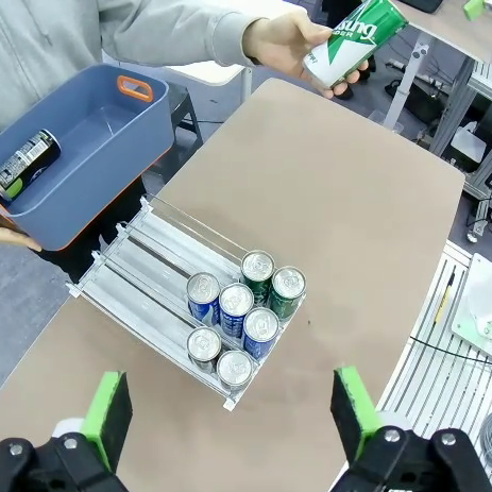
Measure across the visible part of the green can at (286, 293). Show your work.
True size ≈ 4.9 cm
Opposite edges: (270, 291), (302, 295)
Size in the image = √((302 − 270)² + (295 − 291)²) = 32 px
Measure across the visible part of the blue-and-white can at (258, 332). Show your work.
True size ≈ 4.7 cm
Opposite edges: (243, 330), (275, 336)
Size in the image = √((275 − 243)² + (336 − 330)²) = 33 px
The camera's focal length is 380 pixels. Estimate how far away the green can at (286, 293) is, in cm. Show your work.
Distance = focal length × true size ÷ size in the image = 380 × 4.9 ÷ 32 = 58.2 cm
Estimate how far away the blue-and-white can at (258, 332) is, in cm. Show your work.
Distance = focal length × true size ÷ size in the image = 380 × 4.7 ÷ 33 = 54.1 cm
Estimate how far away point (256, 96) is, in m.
0.948
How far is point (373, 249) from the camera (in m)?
0.757
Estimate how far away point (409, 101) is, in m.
2.290
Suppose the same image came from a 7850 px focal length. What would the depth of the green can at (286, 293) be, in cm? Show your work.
Distance = focal length × true size ÷ size in the image = 7850 × 4.9 ÷ 32 = 1202.0 cm
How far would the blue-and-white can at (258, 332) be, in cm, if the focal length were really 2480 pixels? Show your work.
Distance = focal length × true size ÷ size in the image = 2480 × 4.7 ÷ 33 = 353.2 cm
